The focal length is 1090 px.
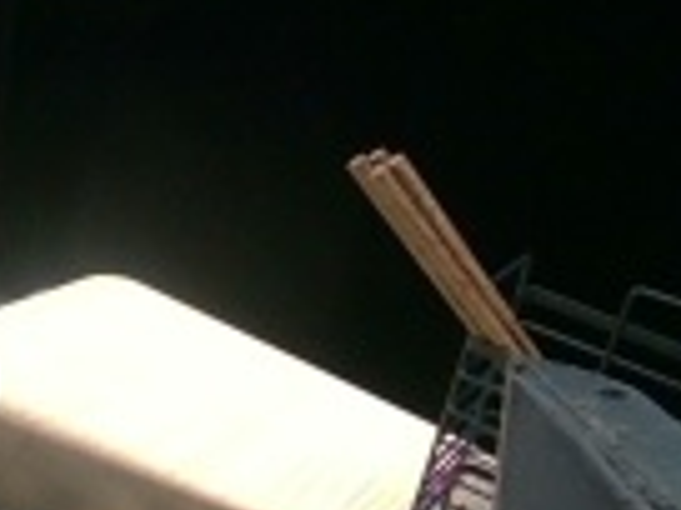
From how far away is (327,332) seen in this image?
143.0 cm

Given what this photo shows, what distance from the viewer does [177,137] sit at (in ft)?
4.843

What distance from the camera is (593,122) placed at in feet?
3.947

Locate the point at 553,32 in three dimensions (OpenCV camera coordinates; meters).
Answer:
(0.209, -0.225, 1.204)

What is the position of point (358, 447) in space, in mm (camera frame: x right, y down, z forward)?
(8, 109, 615)

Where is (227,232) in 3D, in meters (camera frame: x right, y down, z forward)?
(-0.156, -0.029, 1.470)

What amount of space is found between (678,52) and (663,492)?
1.126 m

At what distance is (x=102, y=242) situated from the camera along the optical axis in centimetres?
158.3

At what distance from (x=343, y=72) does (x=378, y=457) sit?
2.602ft

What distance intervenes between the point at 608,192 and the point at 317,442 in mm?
684

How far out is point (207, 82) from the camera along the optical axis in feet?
4.702

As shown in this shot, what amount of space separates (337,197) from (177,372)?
751 mm

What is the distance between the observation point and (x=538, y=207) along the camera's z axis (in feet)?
4.110

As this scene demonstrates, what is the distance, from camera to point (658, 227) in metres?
1.195

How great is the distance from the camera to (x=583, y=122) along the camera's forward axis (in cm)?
120.9

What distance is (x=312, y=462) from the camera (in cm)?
58.7
